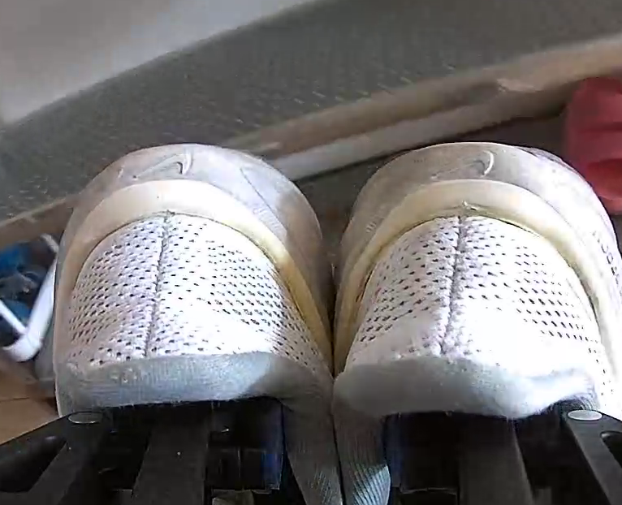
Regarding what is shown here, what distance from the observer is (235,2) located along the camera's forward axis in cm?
69.9

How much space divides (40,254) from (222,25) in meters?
0.480

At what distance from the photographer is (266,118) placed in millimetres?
513

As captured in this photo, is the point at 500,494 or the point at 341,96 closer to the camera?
the point at 500,494

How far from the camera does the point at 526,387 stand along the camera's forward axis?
0.264ft

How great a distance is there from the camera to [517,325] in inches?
3.27

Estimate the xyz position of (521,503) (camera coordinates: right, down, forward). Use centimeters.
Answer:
(2.4, 3.0, 6.4)

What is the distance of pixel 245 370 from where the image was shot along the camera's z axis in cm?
8.8

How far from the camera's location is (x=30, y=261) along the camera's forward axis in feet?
2.965

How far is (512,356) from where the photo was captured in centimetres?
8.0

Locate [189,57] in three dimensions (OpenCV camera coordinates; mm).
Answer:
(-151, -239, 704)

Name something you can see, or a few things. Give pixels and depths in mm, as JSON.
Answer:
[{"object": "steel shoe rack", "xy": [406, 18], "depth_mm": 568}]

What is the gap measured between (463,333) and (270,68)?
54.9cm

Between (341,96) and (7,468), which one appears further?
(341,96)

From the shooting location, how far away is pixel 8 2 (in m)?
0.683

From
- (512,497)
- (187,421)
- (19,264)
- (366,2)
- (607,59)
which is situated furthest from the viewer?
(19,264)

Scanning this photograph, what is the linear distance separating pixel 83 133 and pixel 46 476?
0.654m

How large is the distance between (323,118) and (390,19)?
17.8cm
